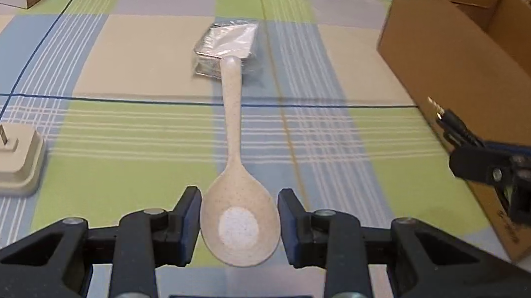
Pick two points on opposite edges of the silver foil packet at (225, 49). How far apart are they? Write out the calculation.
Real size ≈ 6.3 cm
Endpoints: (194, 49), (254, 49)
Size in the image = 254 − 194 = 60 px
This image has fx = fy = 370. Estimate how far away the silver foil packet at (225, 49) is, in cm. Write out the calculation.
Depth = focal length × real size ÷ size in the image = 370 × 6.3 ÷ 60 = 38.9 cm
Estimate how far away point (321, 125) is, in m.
0.36
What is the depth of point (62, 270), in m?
0.07
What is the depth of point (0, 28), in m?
0.42
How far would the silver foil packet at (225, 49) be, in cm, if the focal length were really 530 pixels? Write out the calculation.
Depth = focal length × real size ÷ size in the image = 530 × 6.3 ÷ 60 = 55.6 cm
